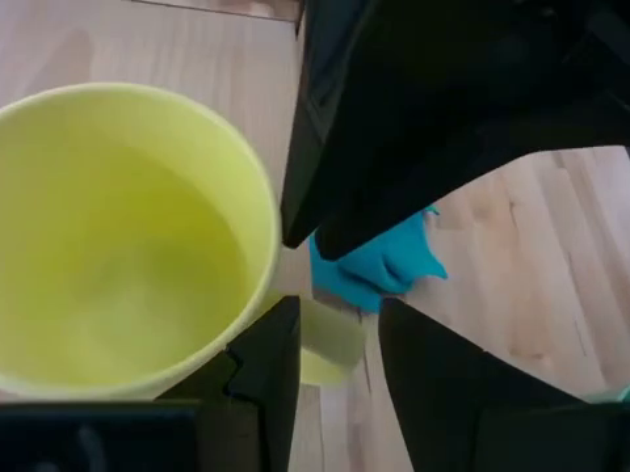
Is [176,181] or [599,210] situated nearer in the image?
[176,181]

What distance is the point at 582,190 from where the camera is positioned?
47.6 cm

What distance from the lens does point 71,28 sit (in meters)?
0.236

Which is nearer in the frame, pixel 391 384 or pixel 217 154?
pixel 391 384

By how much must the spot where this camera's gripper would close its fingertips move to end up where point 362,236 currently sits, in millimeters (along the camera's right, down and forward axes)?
(5, -20, 2)

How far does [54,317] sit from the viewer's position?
12.1 centimetres

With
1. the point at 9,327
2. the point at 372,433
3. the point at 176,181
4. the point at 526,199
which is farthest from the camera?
the point at 526,199

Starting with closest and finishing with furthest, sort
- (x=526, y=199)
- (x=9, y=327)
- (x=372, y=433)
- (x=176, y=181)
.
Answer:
(x=9, y=327) → (x=176, y=181) → (x=372, y=433) → (x=526, y=199)

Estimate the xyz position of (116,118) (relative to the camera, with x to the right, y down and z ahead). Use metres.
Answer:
(-0.054, -0.032, 0.114)

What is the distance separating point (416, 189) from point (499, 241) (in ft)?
1.173

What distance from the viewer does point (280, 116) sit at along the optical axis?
0.797 feet

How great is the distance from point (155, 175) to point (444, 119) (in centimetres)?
8.7

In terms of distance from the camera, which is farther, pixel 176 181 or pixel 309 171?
pixel 176 181

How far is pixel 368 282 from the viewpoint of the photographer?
0.346 metres

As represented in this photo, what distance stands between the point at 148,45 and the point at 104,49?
0.080ft

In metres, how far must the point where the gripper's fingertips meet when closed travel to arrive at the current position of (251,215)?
0.038

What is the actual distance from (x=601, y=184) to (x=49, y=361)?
553mm

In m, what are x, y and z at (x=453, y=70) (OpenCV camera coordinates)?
(0.026, -0.031, 0.081)

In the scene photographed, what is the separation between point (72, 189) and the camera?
0.124m

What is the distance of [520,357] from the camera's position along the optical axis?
375 mm

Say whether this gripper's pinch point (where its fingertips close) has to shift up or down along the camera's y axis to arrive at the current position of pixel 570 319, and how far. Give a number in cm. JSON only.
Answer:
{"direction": "down", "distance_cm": 5.8}

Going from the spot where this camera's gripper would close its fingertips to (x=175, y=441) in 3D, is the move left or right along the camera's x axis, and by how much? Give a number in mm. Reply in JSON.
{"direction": "left", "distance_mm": 19}

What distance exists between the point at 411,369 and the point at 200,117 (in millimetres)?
80

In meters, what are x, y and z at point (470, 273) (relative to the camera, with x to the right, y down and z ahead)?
(0.145, 0.035, 0.400)

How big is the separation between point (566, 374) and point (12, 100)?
0.453 meters

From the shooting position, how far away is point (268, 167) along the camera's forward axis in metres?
0.227

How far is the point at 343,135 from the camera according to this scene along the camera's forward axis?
0.289ft
